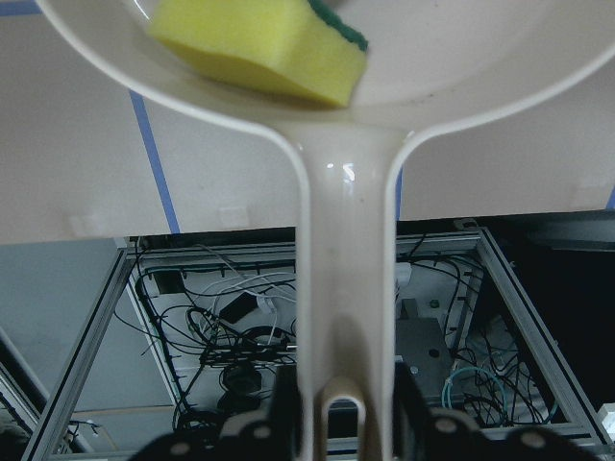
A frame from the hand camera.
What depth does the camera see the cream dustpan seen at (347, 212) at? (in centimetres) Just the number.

13.7

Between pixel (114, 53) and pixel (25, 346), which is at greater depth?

pixel (25, 346)

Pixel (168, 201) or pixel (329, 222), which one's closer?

pixel (329, 222)

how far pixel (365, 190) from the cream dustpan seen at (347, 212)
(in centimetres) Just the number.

0.9

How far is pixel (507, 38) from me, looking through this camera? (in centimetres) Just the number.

17.2

